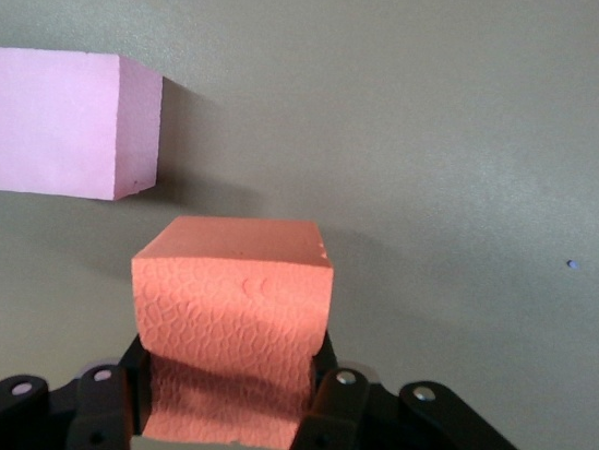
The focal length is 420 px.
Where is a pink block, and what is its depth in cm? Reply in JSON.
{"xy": [63, 122], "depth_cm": 17.2}
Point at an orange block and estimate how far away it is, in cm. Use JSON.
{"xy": [234, 324], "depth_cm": 12.4}
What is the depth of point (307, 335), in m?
0.12
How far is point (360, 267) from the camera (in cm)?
23.5
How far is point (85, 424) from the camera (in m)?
0.09
